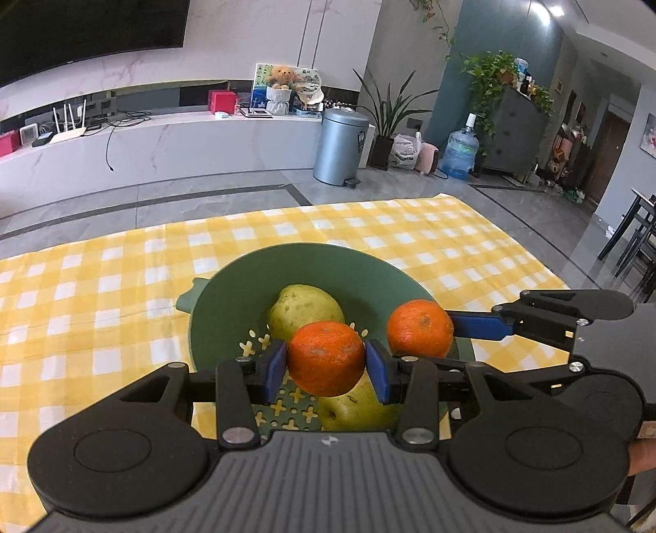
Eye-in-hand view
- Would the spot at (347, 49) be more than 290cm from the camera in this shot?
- no
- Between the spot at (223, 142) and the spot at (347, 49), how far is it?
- approximately 102.3cm
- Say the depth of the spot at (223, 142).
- approximately 140.3cm
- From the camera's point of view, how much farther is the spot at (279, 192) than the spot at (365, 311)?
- approximately 117.2cm
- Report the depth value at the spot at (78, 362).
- approximately 20.8cm
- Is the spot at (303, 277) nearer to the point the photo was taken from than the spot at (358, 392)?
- no
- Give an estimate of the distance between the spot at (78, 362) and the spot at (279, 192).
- approximately 135.8cm
